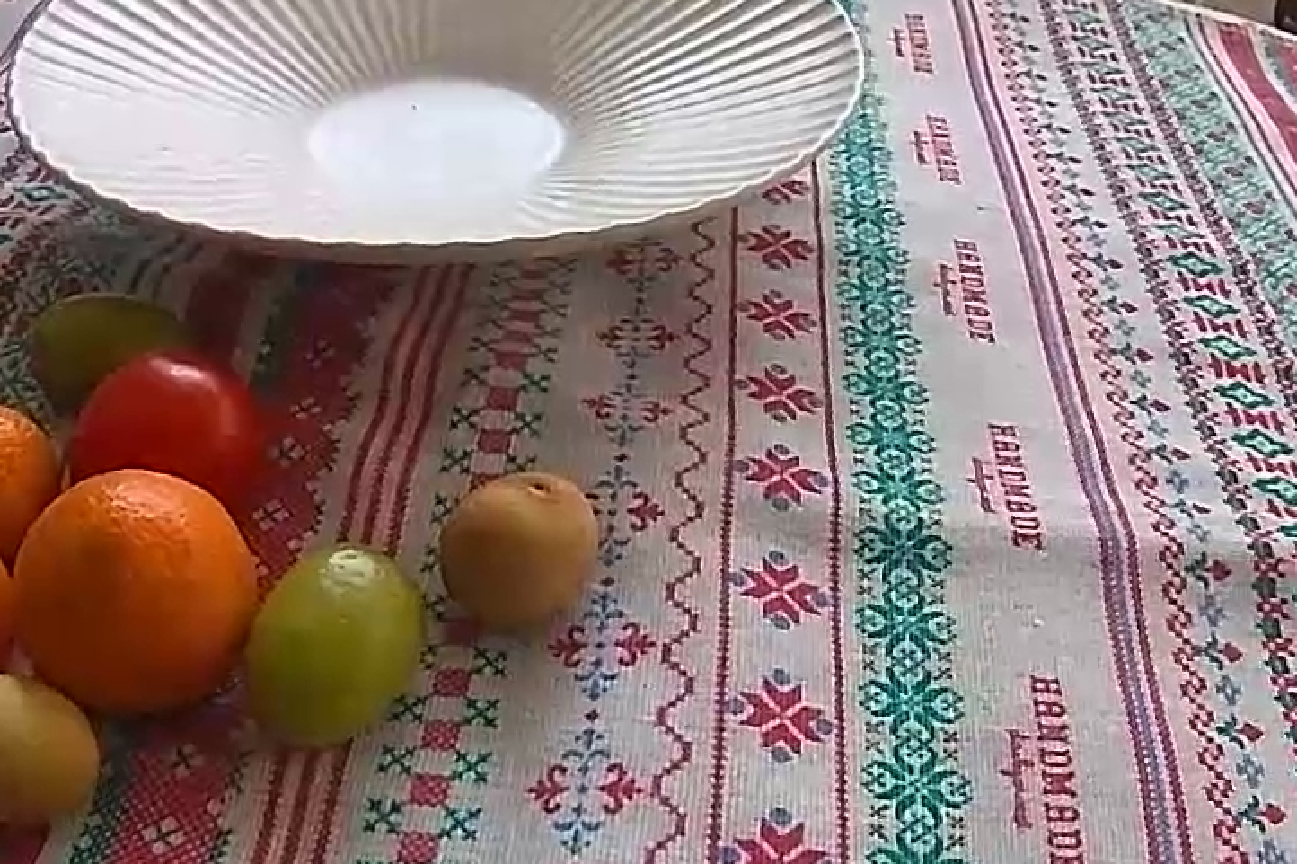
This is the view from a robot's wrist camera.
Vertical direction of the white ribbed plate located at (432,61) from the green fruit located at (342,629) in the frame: up
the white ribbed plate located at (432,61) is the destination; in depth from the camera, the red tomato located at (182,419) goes farther
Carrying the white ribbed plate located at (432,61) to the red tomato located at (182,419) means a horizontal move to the left in the frame.
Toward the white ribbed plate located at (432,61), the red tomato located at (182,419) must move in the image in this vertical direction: up.
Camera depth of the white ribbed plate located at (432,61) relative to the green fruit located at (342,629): farther.
